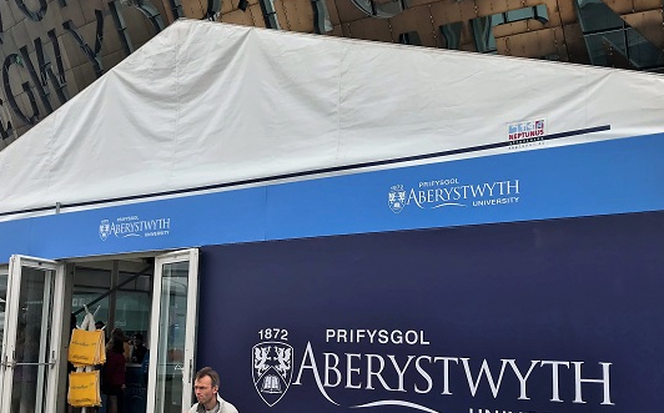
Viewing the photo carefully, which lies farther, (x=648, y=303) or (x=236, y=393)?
(x=236, y=393)

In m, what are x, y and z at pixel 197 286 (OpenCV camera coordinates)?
(-1.28, 0.77, 6.87)

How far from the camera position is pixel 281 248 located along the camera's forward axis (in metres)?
6.41

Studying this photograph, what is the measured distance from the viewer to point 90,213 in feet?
26.3

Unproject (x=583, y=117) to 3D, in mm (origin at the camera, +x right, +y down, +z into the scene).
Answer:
(1811, -634, 5300)

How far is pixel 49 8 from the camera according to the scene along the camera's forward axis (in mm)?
12244

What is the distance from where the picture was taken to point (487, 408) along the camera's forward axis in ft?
16.7

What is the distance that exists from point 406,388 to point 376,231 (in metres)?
1.27

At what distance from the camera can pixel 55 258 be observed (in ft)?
27.3

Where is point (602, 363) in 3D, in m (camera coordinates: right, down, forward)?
(1.76, 1.03, 4.72)

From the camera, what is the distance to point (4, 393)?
7768 millimetres

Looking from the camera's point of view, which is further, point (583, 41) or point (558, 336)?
point (583, 41)

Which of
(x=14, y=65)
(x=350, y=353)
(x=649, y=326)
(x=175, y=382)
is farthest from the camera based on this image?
(x=14, y=65)

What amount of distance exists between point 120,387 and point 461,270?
20.4ft

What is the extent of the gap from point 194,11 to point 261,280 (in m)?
5.05

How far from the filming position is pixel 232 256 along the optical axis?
6.74m

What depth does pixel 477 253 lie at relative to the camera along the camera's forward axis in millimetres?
5356

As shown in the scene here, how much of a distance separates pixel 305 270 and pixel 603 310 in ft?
8.16

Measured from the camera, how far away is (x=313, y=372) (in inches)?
236

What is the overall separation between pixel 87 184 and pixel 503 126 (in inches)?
196

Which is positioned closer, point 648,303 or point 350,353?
point 648,303

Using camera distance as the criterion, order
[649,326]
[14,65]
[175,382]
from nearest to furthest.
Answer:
[649,326] → [175,382] → [14,65]

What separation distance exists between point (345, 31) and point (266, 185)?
2940 millimetres
